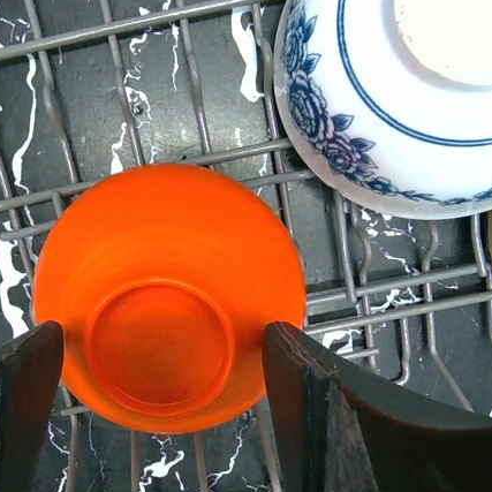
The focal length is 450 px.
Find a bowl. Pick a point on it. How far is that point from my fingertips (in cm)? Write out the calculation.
Where the fingertips would meet: at (162, 329), depth ≈ 14.9 cm
Bowl: at (167, 269), depth ≈ 13.9 cm
Forward = object depth − fingertip depth = 13.9 − 14.9 = -1.0 cm
Right of the fingertips ≈ 0.2 cm
Down from the fingertips ≈ -2.0 cm
Straight-line distance = √(forward² + right² + down²) = √((-1.0)² + 0.2² + (-2.0)²) = 2.2 cm
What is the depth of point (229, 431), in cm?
22.4
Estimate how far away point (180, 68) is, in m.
0.186
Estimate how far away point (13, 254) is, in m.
0.203
